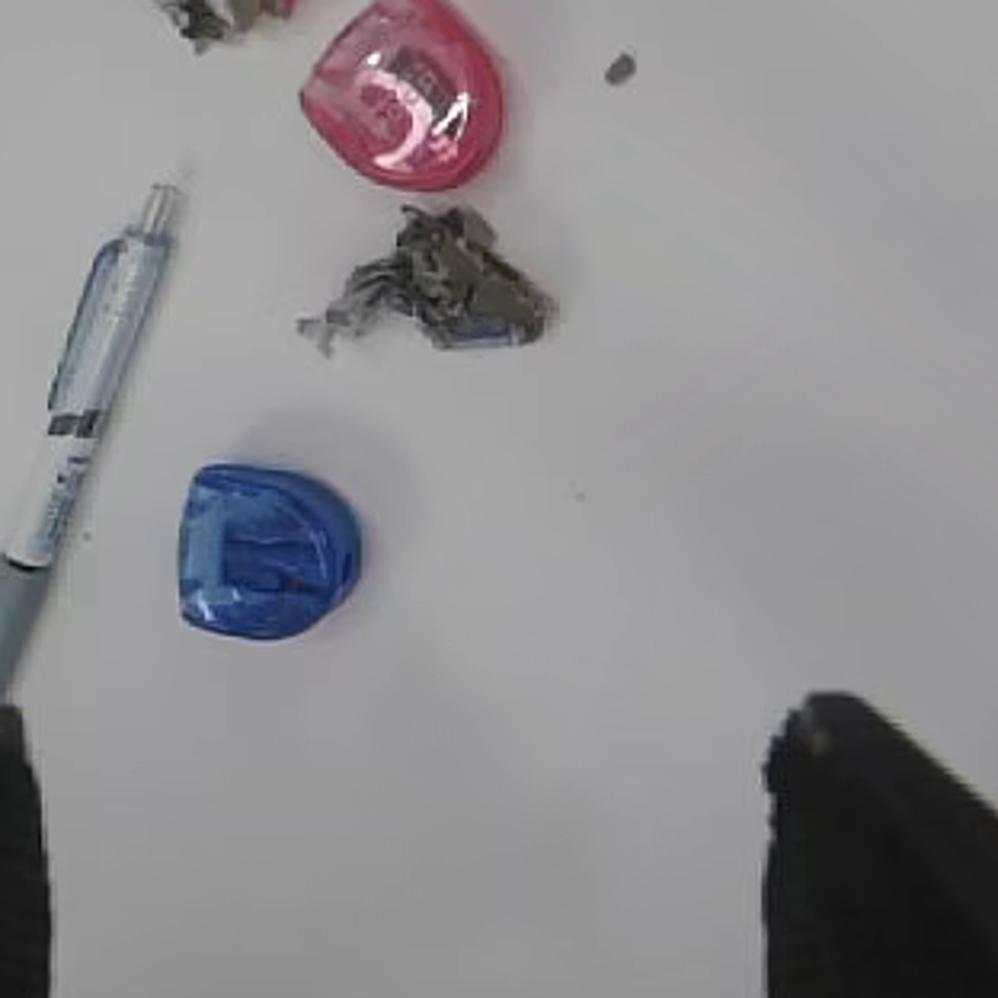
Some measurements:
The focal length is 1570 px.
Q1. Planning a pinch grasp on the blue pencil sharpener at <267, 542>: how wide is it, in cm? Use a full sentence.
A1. To grasp the blue pencil sharpener at <267, 542>, the gripper must open about 4.1 cm.

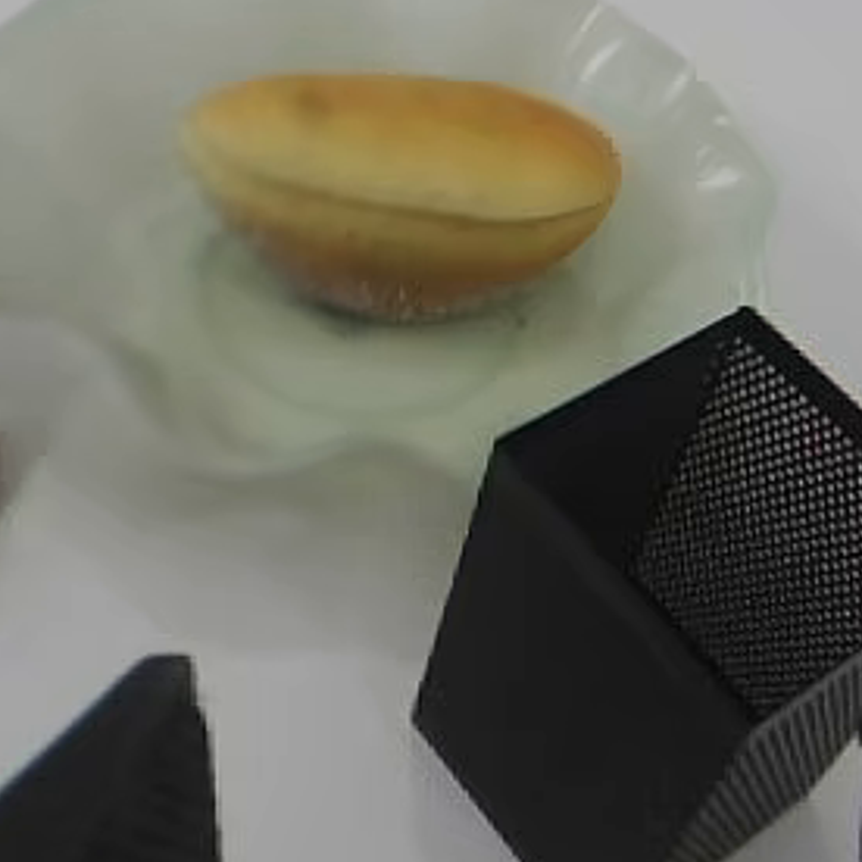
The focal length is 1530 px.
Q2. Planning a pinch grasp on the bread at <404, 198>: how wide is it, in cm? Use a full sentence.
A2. To grasp the bread at <404, 198>, the gripper must open about 6.7 cm.

